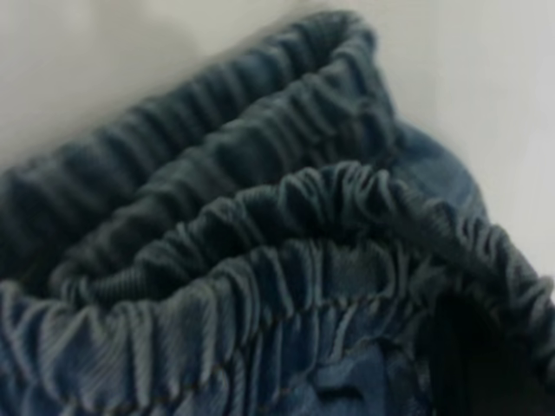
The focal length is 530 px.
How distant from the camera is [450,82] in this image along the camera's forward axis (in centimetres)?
14.5

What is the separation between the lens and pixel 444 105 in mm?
146

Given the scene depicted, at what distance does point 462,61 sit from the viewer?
0.475 ft

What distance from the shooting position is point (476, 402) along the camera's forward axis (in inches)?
3.36

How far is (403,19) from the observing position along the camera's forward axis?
0.438 ft
